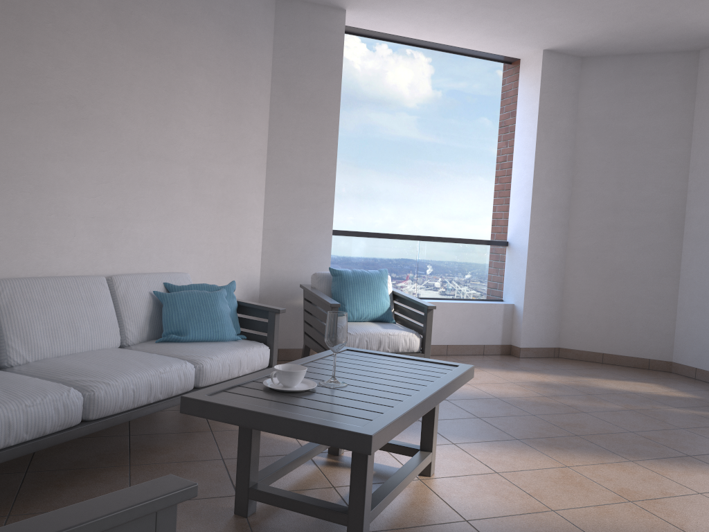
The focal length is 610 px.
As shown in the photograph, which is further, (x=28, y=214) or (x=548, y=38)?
(x=548, y=38)

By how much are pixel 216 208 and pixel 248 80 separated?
102 cm

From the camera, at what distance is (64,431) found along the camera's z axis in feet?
7.66

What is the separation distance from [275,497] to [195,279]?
7.52 ft

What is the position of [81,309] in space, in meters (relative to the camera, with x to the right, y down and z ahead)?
(-1.34, 0.21, 3.02)

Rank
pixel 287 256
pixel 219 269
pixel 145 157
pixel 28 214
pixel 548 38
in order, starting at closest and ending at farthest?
pixel 28 214, pixel 145 157, pixel 219 269, pixel 287 256, pixel 548 38

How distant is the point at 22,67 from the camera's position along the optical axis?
293 cm

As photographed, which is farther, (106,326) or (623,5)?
(623,5)

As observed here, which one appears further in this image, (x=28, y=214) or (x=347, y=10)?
(x=347, y=10)

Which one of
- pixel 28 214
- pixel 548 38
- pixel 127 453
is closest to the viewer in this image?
pixel 127 453

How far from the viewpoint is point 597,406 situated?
420cm

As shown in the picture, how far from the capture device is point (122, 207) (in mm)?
3562

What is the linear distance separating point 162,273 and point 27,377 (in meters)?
1.27

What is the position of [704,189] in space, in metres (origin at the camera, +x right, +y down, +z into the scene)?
(3.06, -0.67, 5.36)

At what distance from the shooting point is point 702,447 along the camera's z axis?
3437 mm

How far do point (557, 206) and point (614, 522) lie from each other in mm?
3937

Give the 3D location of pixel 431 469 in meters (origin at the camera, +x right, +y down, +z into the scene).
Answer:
(0.34, 0.91, 2.74)

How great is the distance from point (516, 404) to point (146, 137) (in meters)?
2.92

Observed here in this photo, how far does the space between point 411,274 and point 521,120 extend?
186 cm

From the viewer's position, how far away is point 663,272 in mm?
5613

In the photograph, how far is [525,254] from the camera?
5.84 m

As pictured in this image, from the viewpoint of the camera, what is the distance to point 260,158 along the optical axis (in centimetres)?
481

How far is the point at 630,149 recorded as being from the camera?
571 centimetres
